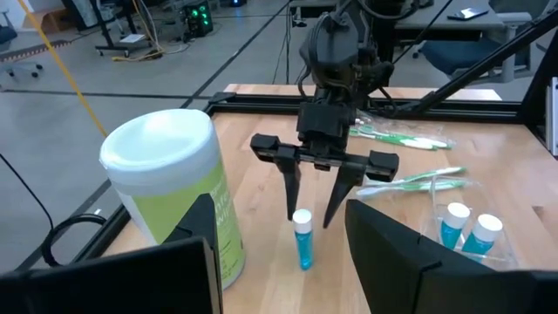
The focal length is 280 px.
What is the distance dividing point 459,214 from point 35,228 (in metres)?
2.093

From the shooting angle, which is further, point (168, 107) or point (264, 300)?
point (168, 107)

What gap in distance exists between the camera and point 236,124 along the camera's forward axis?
690mm

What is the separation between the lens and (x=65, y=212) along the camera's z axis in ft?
5.452

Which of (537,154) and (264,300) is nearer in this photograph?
(264,300)

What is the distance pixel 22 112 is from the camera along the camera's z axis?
2799 mm

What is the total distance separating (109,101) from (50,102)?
69.0 centimetres

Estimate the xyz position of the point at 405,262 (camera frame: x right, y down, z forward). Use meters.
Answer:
(0.030, 0.025, 0.068)

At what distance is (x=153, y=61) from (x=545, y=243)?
4.176 m

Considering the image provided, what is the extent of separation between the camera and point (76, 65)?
385.2 centimetres

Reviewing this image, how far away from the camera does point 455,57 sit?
172.8 cm

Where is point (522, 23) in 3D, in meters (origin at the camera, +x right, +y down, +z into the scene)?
(1.258, -0.714, 1.459)

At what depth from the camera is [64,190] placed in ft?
5.973

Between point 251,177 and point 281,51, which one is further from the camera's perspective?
point 281,51

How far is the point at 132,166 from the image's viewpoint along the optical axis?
0.230m

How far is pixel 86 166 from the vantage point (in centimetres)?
202.1

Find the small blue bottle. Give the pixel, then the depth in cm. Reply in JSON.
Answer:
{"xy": [302, 240], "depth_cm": 34.1}

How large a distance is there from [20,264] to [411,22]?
2136 mm
